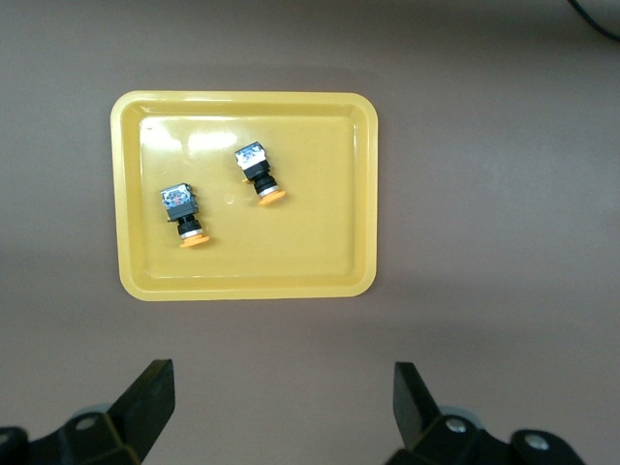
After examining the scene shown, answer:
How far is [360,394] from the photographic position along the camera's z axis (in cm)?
54.3

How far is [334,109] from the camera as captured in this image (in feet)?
1.604

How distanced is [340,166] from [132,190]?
273 mm

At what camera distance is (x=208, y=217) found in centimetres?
50.4

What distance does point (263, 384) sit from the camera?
0.531 m

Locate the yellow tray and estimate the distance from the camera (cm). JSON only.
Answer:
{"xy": [319, 193], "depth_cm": 51.1}

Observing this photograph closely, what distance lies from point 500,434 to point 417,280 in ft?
0.911

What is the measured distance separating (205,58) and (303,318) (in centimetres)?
37.0

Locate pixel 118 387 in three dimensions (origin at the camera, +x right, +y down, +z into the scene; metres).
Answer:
(-0.270, 0.213, 0.518)

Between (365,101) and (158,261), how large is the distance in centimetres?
34.6

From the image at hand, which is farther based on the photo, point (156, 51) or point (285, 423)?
point (285, 423)

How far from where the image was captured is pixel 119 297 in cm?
50.6

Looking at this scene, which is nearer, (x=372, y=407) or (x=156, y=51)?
(x=156, y=51)

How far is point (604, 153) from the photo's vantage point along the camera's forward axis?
0.532m

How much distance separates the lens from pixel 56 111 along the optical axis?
0.476m

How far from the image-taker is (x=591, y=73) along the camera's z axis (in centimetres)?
51.9

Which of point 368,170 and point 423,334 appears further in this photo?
point 423,334

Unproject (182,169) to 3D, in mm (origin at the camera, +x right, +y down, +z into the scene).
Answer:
(-172, -86, 494)
